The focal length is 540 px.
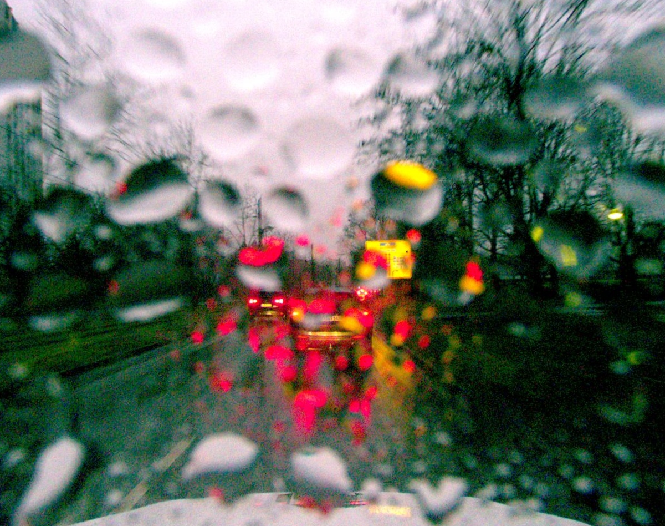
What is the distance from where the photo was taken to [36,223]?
2755 centimetres

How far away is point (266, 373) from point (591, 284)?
39241 mm

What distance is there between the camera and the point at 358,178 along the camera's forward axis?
42.2 metres

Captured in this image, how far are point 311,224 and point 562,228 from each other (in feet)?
62.1

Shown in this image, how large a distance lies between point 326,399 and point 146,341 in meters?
6.44

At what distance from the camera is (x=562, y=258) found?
135 ft

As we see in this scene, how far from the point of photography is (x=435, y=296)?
4173 centimetres

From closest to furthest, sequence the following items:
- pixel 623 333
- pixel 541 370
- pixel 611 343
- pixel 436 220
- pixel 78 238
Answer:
pixel 541 370, pixel 611 343, pixel 78 238, pixel 623 333, pixel 436 220

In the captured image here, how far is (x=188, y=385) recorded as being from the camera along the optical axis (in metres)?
8.61

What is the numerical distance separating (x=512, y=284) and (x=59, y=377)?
48576mm

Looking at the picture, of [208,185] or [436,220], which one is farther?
[436,220]

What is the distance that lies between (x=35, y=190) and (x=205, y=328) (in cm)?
1376

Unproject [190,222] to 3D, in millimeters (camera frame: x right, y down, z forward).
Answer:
(-6215, -1727, 23128)

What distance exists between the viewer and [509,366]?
29.5 ft

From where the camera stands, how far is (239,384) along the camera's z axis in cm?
874

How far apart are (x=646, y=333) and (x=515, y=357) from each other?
5.16 meters

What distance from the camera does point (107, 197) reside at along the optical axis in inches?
1408

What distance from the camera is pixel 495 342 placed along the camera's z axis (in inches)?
500

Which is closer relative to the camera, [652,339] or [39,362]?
[39,362]

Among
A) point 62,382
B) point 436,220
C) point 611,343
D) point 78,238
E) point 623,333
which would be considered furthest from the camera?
point 436,220

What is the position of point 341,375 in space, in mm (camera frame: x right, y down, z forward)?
(156, 2296, 10978)

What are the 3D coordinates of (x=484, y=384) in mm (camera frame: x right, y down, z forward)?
(2131, 1706, 7666)
